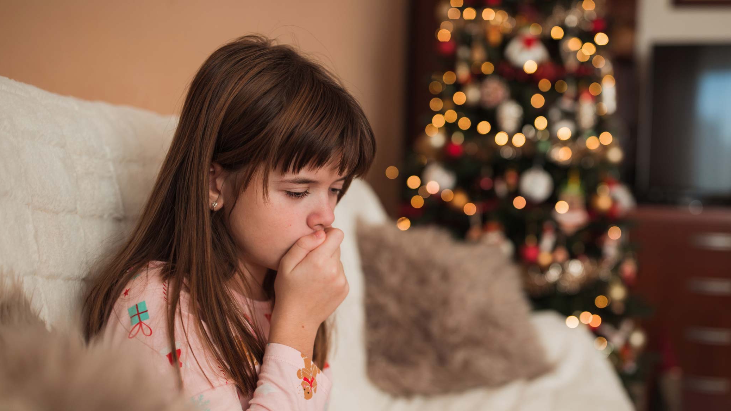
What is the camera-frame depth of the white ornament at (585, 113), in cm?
234.2
